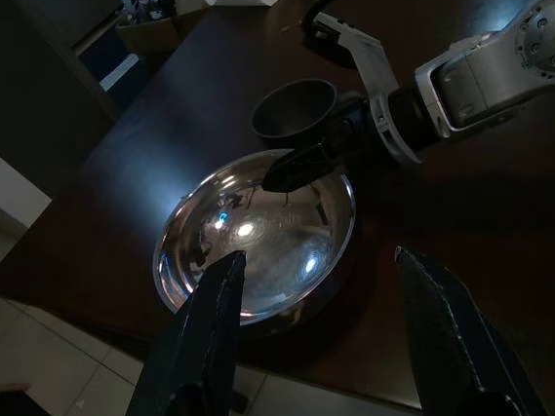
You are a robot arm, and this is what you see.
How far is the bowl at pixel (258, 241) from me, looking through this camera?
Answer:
The bowl at pixel (258, 241) sits about 377mm away.
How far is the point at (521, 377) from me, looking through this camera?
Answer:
The point at (521, 377) sits about 67mm away.
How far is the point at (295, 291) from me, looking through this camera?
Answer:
The point at (295, 291) sits about 322mm away.
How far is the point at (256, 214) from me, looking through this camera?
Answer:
The point at (256, 214) sits about 395mm away.
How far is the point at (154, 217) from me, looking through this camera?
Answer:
The point at (154, 217) sits about 485mm away.
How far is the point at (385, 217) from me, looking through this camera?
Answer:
The point at (385, 217) sits about 370mm away.
